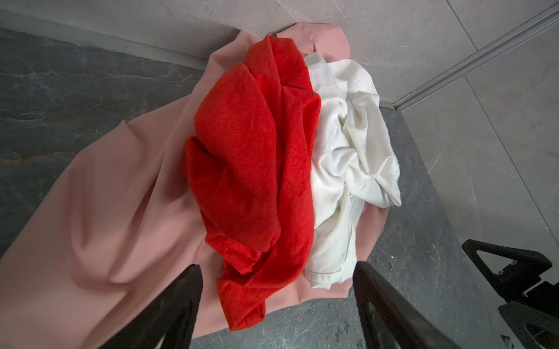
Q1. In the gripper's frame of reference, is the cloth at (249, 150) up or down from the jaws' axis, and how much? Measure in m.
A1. Up 0.041 meters.

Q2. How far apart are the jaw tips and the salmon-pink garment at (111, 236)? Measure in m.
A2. About 0.134 meters.

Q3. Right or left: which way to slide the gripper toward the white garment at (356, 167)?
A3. Right.

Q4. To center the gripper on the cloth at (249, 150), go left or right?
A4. Left.

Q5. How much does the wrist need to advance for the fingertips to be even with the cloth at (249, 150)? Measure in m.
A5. About 0.053 meters.

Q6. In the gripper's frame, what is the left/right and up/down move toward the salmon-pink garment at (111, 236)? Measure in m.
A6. Left 0.123 meters / down 0.021 meters.

